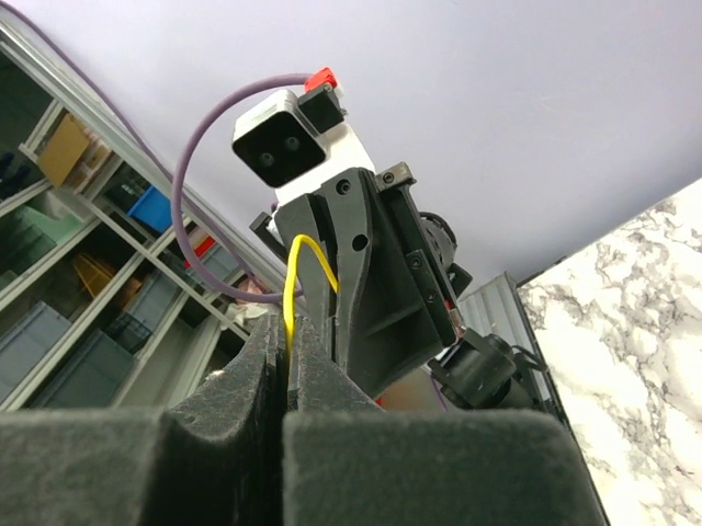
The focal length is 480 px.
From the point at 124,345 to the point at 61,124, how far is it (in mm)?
1052

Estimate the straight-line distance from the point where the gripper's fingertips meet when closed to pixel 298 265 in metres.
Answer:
0.093

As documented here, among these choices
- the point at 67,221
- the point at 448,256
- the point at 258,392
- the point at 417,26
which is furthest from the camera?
the point at 67,221

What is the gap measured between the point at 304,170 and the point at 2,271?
235.3cm

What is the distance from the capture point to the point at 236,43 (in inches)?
25.92

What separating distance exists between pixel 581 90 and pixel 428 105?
0.206 meters

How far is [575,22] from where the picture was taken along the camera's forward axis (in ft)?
2.104

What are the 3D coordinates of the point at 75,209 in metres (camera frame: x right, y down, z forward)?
(-1.450, -0.280, 2.372)

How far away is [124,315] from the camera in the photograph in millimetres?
2241

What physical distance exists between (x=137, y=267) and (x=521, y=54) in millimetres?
2330

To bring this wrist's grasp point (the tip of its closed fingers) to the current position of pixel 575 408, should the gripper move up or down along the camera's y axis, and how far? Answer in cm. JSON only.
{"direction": "down", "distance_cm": 14.7}

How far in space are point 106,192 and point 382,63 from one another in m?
2.181

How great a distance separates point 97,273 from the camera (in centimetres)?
235.2

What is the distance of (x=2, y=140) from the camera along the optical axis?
2.392 m

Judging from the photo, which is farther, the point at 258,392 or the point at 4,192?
the point at 4,192

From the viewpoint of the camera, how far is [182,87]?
0.698 meters

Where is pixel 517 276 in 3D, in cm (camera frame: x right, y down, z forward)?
(28.1, 2.4, 84.0)

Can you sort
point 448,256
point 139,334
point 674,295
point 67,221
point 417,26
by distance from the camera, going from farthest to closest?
point 67,221
point 139,334
point 417,26
point 674,295
point 448,256

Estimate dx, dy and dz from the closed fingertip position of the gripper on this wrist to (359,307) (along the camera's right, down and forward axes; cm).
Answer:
(2.2, 0.0, 6.2)

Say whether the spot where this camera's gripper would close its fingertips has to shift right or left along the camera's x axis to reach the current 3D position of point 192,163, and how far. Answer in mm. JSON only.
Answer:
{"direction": "left", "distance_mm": 240}

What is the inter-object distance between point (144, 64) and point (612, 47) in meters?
0.651

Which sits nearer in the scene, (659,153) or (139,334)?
(659,153)

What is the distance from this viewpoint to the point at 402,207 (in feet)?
0.831

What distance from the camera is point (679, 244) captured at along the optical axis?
62.5cm

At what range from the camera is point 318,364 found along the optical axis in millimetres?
101

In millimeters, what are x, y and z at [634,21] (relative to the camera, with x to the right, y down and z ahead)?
(359, -308, 636)

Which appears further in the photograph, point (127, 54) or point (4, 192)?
point (4, 192)
